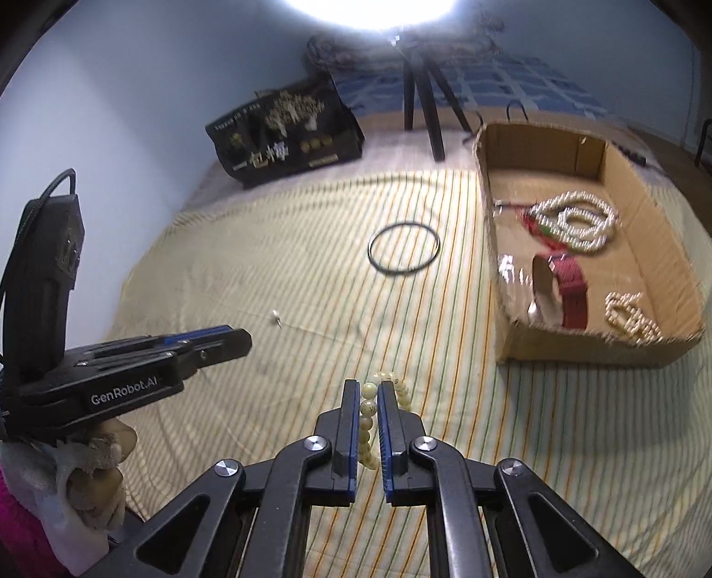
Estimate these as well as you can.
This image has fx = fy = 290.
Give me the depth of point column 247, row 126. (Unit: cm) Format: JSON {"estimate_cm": 38}
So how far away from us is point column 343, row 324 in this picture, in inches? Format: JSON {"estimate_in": 9}
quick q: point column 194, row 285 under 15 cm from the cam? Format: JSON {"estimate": false}
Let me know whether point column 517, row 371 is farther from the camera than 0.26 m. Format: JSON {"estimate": false}
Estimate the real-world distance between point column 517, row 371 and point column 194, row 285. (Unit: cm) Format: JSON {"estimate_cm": 38}
